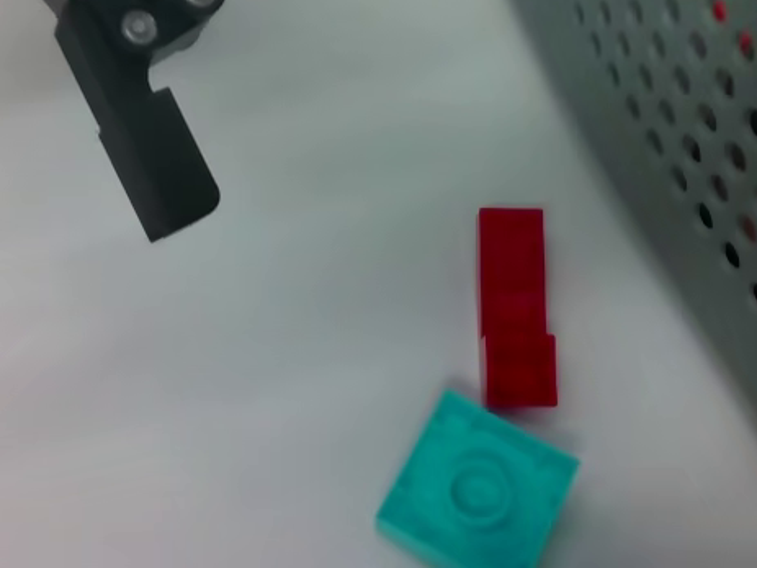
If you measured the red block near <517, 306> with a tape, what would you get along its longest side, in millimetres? 49
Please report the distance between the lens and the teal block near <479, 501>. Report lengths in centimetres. 20.3
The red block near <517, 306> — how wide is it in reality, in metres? 0.015
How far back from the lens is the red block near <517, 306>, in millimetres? 226
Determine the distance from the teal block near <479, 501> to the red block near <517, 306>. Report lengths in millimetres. 45
